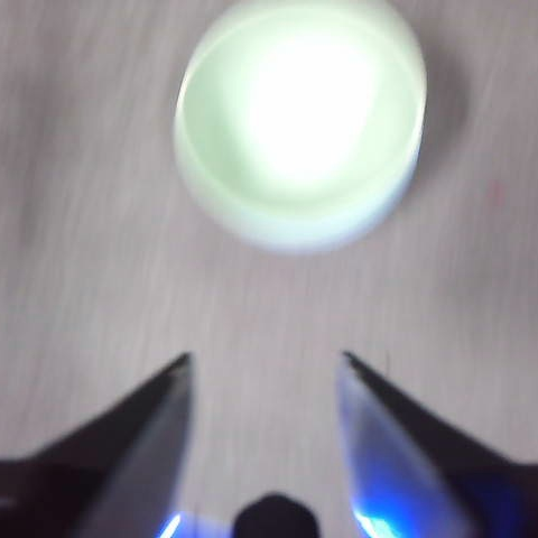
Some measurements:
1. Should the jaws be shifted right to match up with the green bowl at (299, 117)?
yes
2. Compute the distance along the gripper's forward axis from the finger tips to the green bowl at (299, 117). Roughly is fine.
~24 centimetres
